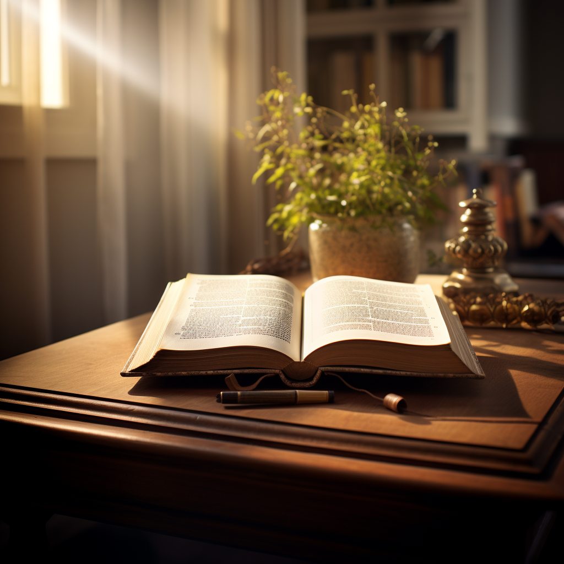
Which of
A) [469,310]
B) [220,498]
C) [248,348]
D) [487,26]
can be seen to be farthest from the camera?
[487,26]

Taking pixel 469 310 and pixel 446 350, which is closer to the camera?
pixel 446 350

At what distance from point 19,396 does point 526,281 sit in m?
1.21

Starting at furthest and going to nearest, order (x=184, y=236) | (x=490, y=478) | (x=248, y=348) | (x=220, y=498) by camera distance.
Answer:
(x=184, y=236) → (x=248, y=348) → (x=220, y=498) → (x=490, y=478)

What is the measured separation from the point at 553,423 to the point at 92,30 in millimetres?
1474

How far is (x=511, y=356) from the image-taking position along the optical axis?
79cm

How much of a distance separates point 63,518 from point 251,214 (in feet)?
4.06

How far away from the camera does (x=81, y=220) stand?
154cm

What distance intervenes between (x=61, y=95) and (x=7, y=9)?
29 centimetres

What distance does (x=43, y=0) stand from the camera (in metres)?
1.34

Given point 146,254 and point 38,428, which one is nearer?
point 38,428

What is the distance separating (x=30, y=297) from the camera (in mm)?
1305

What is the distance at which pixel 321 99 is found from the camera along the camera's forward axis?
9.55 ft

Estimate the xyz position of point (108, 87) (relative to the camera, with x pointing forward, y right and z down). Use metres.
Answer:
(1.47, -0.46, -0.52)

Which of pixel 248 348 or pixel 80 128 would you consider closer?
pixel 248 348

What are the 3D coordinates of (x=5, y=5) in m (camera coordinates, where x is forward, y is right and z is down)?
(1.22, -0.61, -0.61)

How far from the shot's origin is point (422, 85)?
2.88m

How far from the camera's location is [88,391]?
648 mm

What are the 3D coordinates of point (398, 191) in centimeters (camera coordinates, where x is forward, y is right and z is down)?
(108, 23, -18)

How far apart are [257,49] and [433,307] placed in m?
1.67

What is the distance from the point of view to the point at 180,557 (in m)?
1.23

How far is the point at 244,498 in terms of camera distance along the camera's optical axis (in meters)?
0.55

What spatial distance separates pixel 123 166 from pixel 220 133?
26.0 inches
